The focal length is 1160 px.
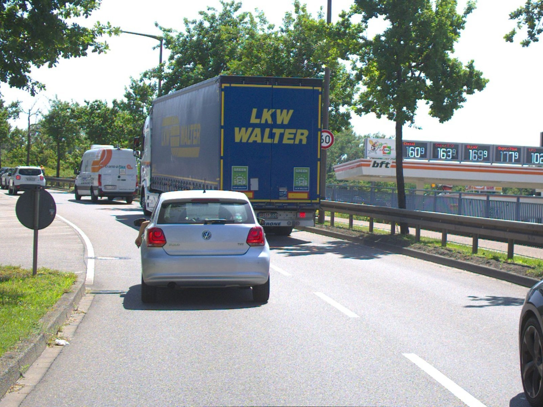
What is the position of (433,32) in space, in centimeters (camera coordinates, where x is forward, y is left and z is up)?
(2742, -384, 402)

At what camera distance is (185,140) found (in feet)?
117

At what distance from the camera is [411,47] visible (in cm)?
2801

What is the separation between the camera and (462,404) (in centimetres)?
841

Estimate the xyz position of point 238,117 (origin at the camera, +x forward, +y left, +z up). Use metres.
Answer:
(27.90, 0.80, 2.05)

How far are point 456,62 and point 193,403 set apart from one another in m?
21.7

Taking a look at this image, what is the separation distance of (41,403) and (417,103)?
20.4 meters

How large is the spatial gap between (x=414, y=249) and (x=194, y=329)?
41.3 ft

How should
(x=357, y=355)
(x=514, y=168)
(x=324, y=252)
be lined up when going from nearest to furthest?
1. (x=357, y=355)
2. (x=324, y=252)
3. (x=514, y=168)

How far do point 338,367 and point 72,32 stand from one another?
7.04 metres

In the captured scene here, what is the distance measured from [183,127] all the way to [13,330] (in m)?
25.4

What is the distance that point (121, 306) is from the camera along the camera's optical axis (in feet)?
48.5

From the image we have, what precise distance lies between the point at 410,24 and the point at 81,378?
2035 cm

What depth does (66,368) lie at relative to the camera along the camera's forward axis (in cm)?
973

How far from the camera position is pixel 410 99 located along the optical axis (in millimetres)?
27644

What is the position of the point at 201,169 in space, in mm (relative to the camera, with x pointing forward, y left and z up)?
(32629, 1954, 947)

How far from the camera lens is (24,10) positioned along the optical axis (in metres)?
17.4

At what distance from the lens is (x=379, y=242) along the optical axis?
27.4 metres

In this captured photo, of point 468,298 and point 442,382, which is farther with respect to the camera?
point 468,298

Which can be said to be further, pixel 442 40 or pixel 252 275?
pixel 442 40

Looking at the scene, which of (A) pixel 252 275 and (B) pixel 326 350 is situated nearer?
(B) pixel 326 350

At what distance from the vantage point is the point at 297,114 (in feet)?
92.9

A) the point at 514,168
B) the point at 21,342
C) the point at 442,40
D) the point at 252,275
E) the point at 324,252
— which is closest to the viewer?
the point at 21,342
